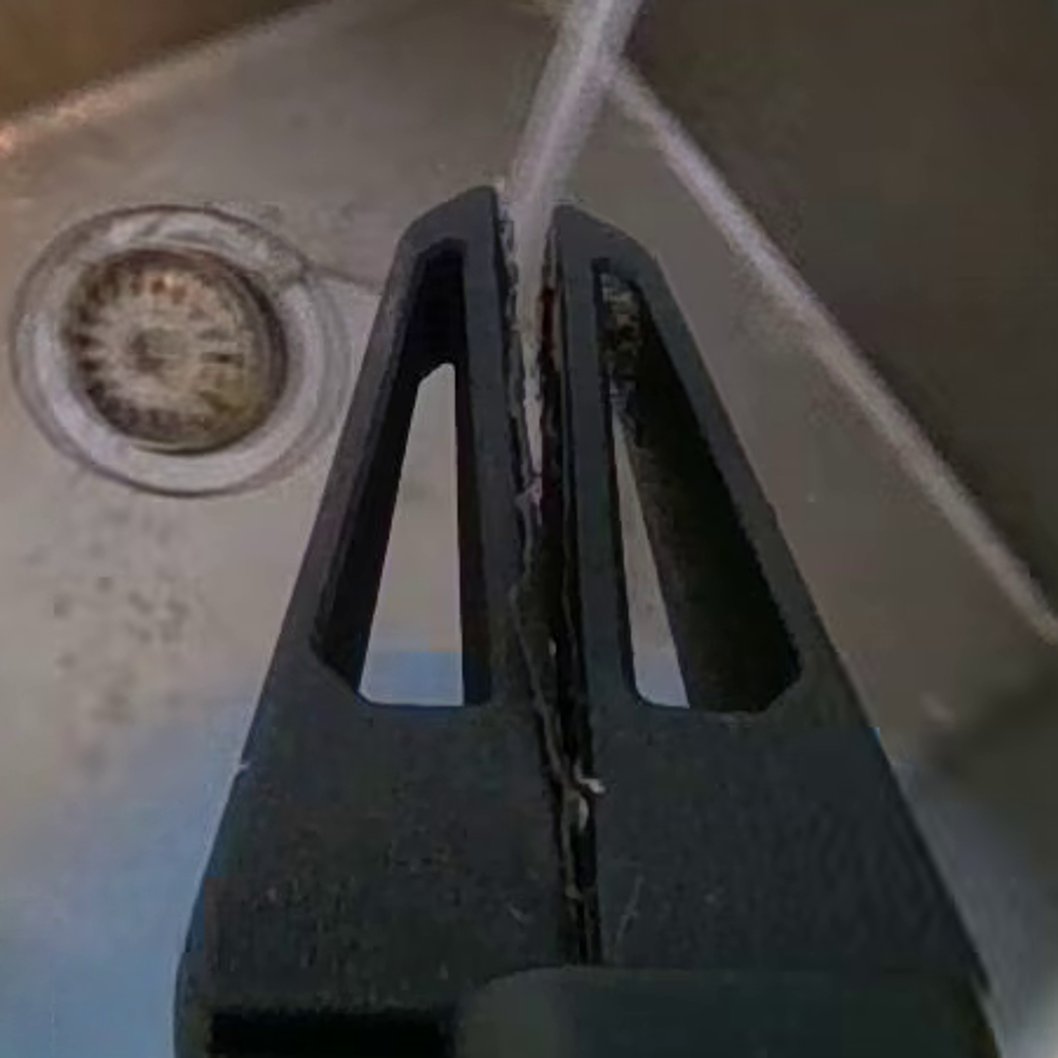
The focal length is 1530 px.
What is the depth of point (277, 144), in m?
0.58
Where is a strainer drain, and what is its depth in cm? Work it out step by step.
Location: (172, 334)
Opposite edges: (177, 207), (177, 493)
Size in pixels = 493 - 207 = 286 px
True size ~ 10.7 cm
Distance = focal length * true size / size in pixels = 1530 * 10.7 / 286 = 57.2 cm
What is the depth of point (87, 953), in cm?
44.3
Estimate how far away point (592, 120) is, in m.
0.64
